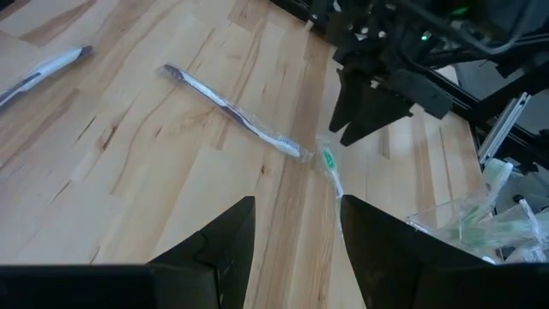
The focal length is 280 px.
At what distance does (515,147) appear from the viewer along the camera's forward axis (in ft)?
2.05

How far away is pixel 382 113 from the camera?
298 millimetres

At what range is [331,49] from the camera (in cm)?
49.5

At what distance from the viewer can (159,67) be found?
32.0cm

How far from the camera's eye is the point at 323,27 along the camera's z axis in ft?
1.58

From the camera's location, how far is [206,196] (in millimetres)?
275

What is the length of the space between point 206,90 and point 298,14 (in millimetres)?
270

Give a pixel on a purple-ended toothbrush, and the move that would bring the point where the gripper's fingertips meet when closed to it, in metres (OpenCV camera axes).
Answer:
(232,112), offset (-0.063, -0.073, 0.221)

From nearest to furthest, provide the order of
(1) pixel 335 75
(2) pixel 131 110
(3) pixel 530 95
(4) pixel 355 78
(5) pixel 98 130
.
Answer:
1. (5) pixel 98 130
2. (2) pixel 131 110
3. (4) pixel 355 78
4. (1) pixel 335 75
5. (3) pixel 530 95

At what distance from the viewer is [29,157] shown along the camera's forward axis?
0.736 feet

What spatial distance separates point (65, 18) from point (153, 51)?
9.1cm

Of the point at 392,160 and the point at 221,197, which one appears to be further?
the point at 392,160

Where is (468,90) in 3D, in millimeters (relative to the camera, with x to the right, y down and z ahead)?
(424, -146, 605)

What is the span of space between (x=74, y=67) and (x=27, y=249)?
175 mm

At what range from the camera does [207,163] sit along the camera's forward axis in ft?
0.95

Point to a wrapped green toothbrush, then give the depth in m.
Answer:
(329, 166), 0.363 m

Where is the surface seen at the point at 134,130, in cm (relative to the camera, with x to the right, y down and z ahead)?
(-14.0, -2.6, 27.3)

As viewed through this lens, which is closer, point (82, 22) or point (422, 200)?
point (82, 22)

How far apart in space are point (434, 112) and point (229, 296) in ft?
0.81
